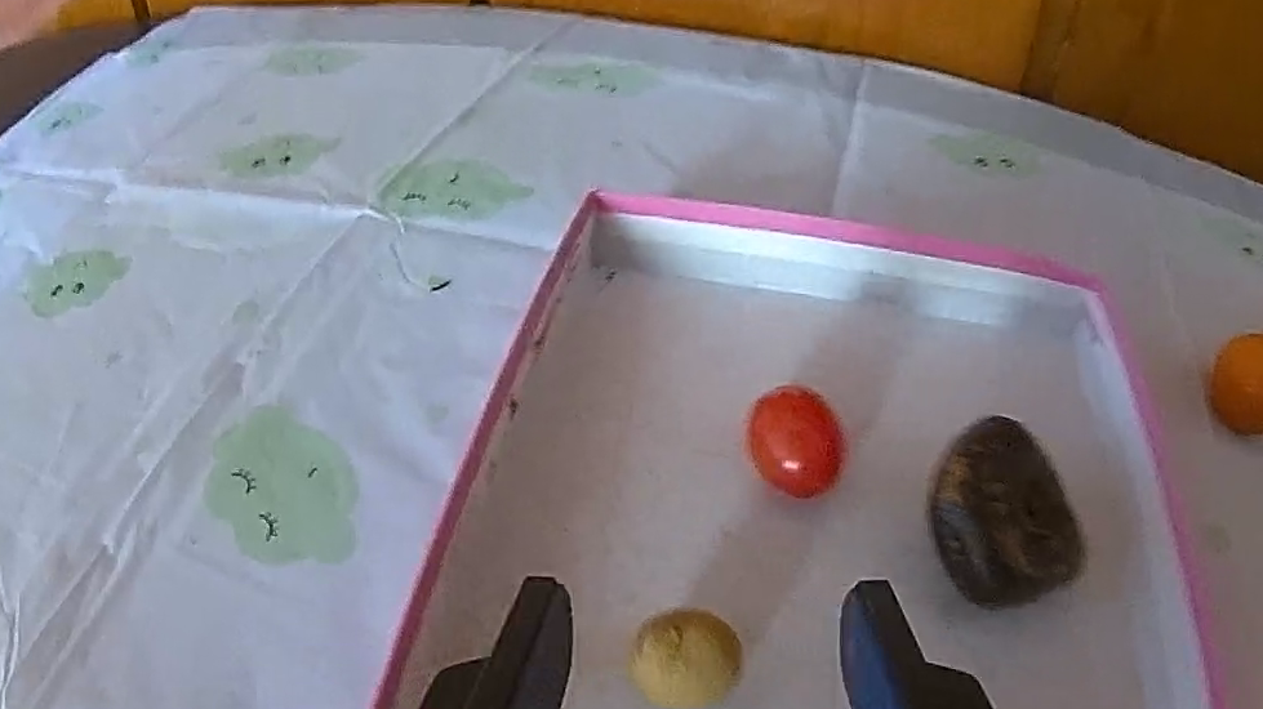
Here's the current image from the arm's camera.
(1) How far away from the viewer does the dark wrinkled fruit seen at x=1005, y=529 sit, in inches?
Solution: 7.1 in
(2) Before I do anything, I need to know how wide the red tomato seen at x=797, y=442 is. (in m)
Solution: 0.025 m
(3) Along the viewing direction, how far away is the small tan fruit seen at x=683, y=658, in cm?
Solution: 16.5 cm
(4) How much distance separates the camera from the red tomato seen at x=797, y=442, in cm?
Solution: 20.7 cm
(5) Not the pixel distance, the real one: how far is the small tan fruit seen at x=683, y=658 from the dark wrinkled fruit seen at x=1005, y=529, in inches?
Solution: 3.2 in
